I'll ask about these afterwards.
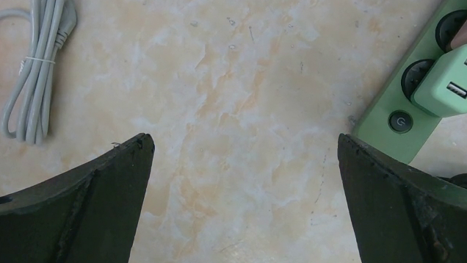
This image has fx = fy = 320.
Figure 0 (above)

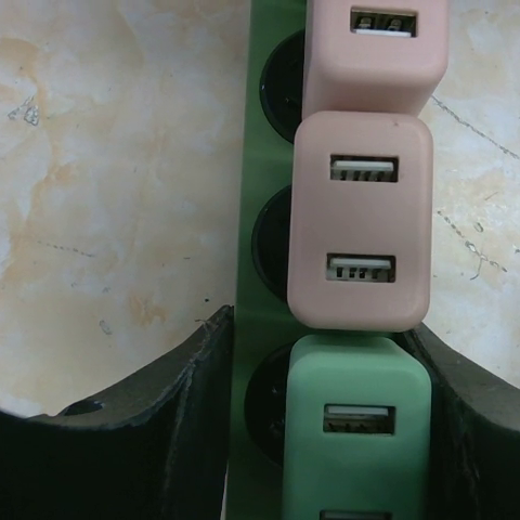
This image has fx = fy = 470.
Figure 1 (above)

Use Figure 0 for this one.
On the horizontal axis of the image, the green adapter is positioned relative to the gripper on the right.
